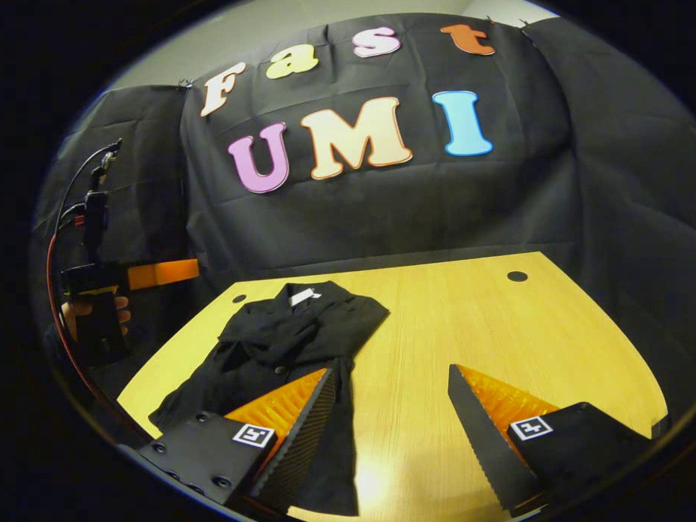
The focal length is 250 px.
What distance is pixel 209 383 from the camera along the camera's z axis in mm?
351

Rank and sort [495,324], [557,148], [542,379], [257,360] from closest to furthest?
[542,379]
[495,324]
[257,360]
[557,148]

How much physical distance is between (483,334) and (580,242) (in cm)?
78.6

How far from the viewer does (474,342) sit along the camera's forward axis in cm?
34.2

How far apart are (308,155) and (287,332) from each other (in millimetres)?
711

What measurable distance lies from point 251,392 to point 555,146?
117.3cm

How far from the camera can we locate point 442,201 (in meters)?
0.79

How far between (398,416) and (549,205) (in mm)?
909

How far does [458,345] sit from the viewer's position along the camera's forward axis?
350mm

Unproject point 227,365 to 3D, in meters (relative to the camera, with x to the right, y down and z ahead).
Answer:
(-0.248, 0.221, 0.407)

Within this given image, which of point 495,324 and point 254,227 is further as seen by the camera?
point 254,227

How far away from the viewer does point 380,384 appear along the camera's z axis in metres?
0.31

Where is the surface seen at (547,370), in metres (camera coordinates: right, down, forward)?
(0.277, 0.170, 0.229)

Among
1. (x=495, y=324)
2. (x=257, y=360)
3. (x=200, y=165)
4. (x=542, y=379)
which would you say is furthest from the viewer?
(x=200, y=165)

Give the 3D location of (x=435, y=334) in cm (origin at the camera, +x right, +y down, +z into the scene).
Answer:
(15.2, 14.5, 39.8)

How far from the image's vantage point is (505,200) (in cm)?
71.8

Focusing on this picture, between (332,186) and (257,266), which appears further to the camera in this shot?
(257,266)

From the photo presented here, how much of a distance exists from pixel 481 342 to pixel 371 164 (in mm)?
720

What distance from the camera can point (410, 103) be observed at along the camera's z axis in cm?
66.9

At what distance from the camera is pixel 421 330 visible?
0.42 meters

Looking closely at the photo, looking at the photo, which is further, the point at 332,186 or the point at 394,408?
the point at 332,186

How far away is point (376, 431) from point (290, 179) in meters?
0.93

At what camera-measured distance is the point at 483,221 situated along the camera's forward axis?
2.556 ft
